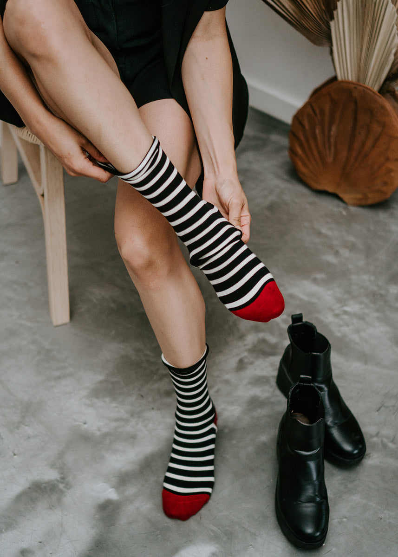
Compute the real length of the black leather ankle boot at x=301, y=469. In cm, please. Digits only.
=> 24.2
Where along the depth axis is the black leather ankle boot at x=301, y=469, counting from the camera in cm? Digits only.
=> 109.9
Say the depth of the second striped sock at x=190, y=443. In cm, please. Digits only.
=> 118.6
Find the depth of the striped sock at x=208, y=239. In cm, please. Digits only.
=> 104.5
